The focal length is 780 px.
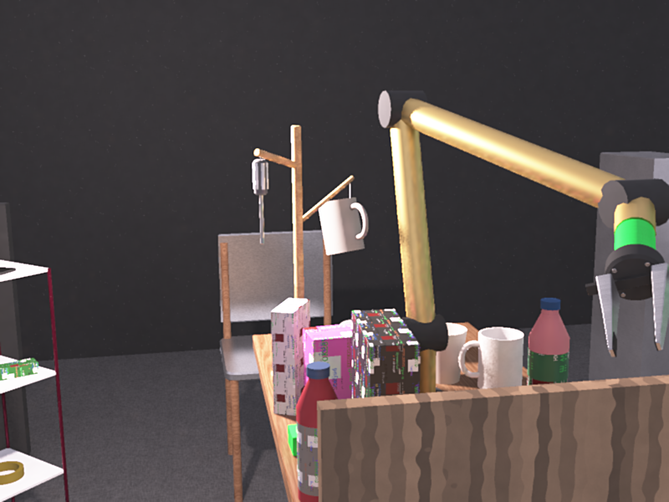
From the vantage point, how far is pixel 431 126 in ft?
3.952

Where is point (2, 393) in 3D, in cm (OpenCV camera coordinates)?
(-98.9, 42.5, 232.7)

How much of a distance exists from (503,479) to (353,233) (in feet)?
2.827

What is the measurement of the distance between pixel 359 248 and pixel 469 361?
0.315 metres

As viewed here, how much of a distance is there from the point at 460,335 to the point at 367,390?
1.531ft

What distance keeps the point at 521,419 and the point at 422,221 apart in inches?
24.18

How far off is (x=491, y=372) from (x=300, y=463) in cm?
49.5

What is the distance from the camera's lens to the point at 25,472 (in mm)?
2203

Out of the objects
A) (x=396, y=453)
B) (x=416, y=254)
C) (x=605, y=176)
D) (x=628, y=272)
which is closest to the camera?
(x=396, y=453)

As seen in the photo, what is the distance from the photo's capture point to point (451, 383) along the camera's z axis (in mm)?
1419

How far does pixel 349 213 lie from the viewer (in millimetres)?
1505

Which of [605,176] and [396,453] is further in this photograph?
[605,176]

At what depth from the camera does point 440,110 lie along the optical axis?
120.8 centimetres

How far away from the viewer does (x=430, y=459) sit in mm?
668

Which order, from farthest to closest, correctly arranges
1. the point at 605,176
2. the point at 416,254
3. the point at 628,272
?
the point at 416,254 > the point at 605,176 > the point at 628,272

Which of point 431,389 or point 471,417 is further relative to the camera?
point 431,389

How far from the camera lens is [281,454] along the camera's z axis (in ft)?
3.754

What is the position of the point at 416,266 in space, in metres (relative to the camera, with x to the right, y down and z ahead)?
(0.132, 0.025, 1.249)

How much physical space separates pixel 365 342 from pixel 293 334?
299mm

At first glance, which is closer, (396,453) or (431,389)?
(396,453)

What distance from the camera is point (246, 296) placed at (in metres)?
2.891

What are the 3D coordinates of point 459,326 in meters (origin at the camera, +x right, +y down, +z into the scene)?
(0.232, 0.140, 1.448)

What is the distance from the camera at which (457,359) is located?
1.408m
